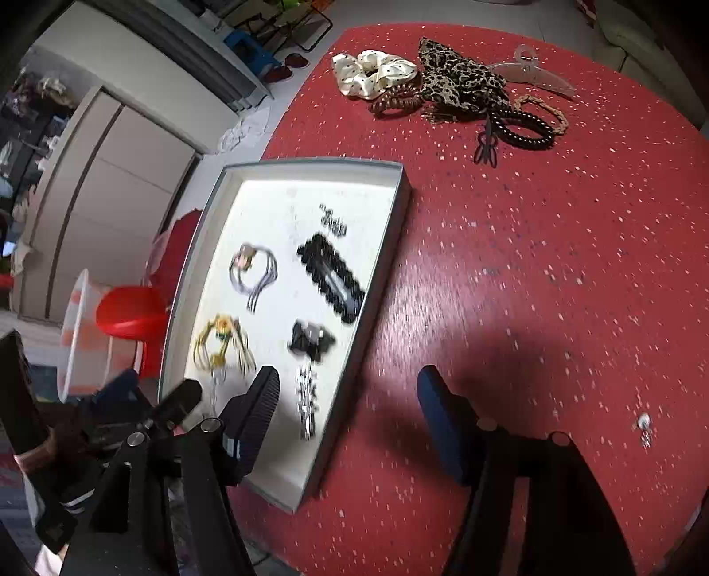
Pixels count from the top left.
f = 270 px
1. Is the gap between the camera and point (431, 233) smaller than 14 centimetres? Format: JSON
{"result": false}
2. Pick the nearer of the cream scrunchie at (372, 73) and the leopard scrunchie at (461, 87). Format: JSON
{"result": "leopard scrunchie"}
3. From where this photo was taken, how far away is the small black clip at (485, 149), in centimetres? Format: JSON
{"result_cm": 19.0}
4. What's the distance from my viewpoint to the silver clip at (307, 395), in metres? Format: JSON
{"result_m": 0.216}
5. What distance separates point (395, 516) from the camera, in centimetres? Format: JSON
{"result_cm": 17.6}
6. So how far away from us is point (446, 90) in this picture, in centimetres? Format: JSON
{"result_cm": 18.0}
